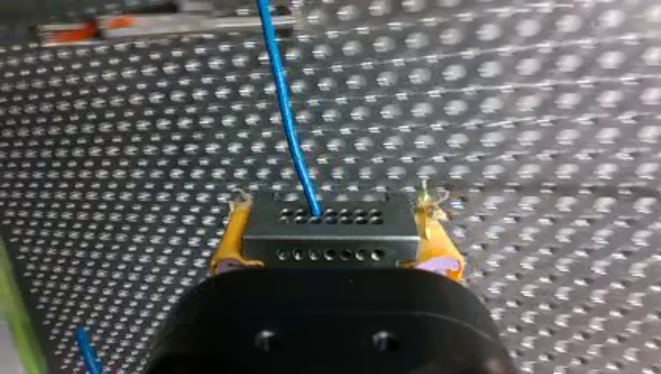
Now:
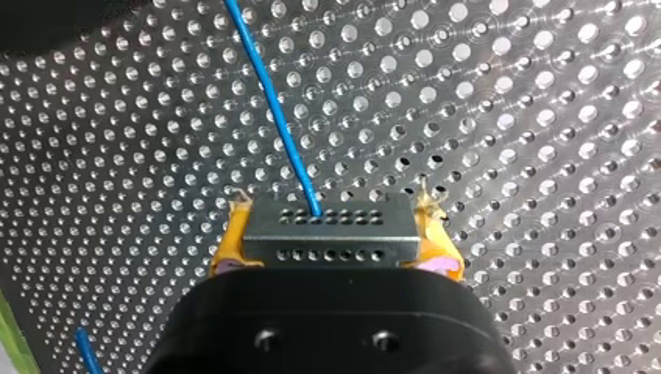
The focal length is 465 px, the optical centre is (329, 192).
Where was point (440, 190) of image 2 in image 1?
hidden
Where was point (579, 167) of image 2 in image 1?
[555, 329]
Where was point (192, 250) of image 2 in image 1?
hidden
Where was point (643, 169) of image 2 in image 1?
[606, 338]
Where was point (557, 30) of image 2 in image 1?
[541, 227]
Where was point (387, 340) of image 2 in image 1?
on the gripper
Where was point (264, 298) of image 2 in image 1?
on the gripper
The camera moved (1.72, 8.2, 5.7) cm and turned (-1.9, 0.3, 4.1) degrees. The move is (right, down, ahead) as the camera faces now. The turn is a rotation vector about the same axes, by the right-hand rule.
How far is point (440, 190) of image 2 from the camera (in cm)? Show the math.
Same point in image 1: hidden, so can't triangulate
Depth by eye ≈ 28.6 cm
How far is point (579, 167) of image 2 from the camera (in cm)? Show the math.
Same point in image 1: (555, 329)
Lens distortion: small
With the camera's turn undone = (555, 329) rotated by (1.9, -0.3, -4.1) degrees = (559, 296)
Shift in y = 296 - 167 = 129 px
Pixels from centre = 296 - 192 = 104 px
Depth = (focal length · move down - pixels from centre · move ahead) / shift = (465 · 8.2 - 104 · 5.7) / 129 = (3813 - 592.8) / 129 = 3220.2 / 129 = 25.0 cm
